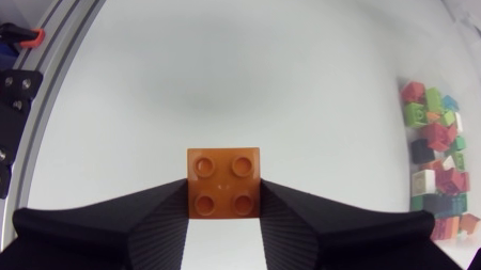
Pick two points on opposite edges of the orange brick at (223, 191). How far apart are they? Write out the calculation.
True size ~ 3.0 cm
Endpoints: (223, 148), (223, 218)
Size in the image = 218 - 148 = 70 px
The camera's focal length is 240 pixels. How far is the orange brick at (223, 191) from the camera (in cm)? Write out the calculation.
Depth = focal length * true size / size in the image = 240 * 3.0 / 70 = 10.3 cm
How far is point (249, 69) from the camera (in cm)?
29.7
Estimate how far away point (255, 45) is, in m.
0.31
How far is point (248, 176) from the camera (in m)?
0.10
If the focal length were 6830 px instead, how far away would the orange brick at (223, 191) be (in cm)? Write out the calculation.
Depth = focal length * true size / size in the image = 6830 * 3.0 / 70 = 292.7 cm
